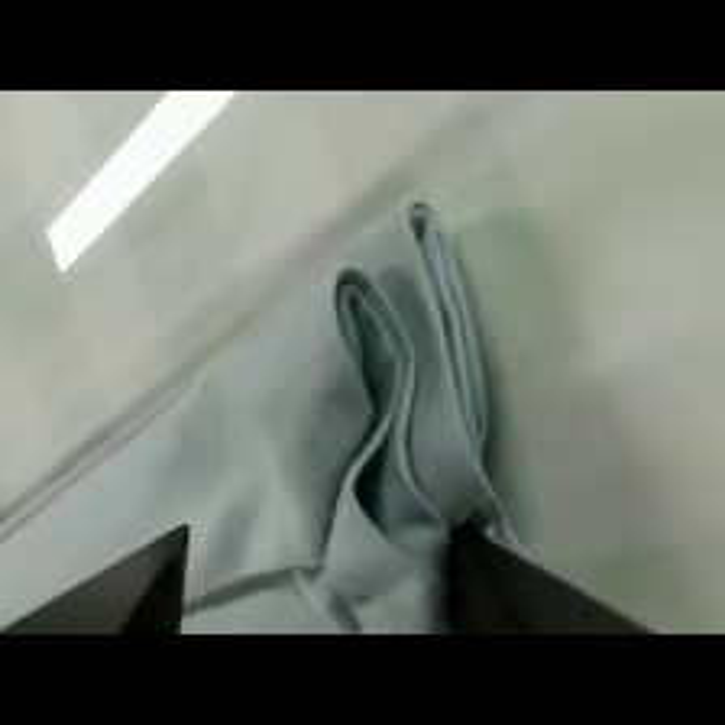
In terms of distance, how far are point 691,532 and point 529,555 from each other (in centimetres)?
3.3

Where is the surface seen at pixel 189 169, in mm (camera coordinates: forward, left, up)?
(201, 34, 63)

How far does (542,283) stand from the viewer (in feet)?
0.48

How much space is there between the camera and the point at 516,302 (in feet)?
0.49

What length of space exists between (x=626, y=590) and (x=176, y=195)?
150 millimetres

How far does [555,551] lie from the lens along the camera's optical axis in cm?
15.6

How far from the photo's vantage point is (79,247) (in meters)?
0.24

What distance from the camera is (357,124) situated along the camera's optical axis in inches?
6.52

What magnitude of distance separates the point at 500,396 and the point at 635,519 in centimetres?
3.6

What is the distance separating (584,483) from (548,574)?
2.4 cm

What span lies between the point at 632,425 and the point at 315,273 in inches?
3.17

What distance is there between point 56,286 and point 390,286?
0.14 meters

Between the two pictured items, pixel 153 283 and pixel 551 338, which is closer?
pixel 551 338

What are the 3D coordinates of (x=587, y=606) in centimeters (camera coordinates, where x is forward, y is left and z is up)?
(14.2, -5.2, -3.9)

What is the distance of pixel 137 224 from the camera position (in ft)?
0.71

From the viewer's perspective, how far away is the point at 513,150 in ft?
0.48

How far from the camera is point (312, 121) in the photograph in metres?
0.17

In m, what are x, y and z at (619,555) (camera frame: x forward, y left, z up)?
(0.147, -0.060, -0.030)

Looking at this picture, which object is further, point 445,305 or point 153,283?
point 153,283

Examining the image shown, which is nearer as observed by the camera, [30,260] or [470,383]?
[470,383]

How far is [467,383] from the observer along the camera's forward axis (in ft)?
0.51
